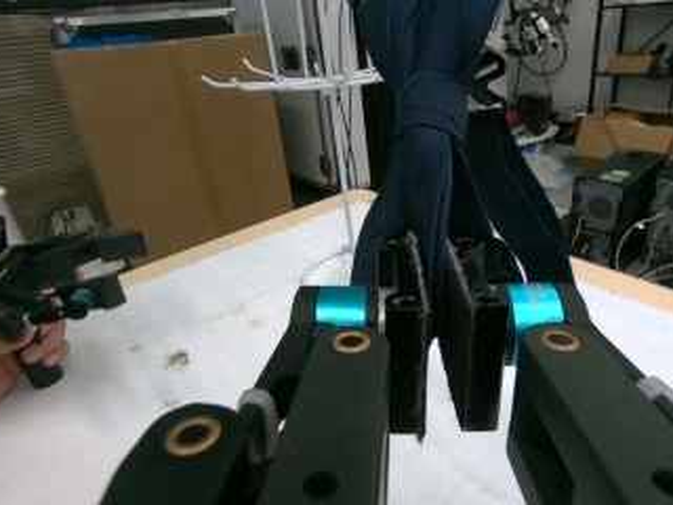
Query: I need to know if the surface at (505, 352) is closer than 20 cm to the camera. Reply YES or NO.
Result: YES
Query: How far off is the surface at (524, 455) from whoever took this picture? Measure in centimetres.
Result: 7.1 cm
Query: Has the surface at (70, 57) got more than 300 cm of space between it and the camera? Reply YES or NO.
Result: NO
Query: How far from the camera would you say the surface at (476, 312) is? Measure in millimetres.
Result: 78 mm
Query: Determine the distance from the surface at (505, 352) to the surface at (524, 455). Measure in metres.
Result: 0.018 m
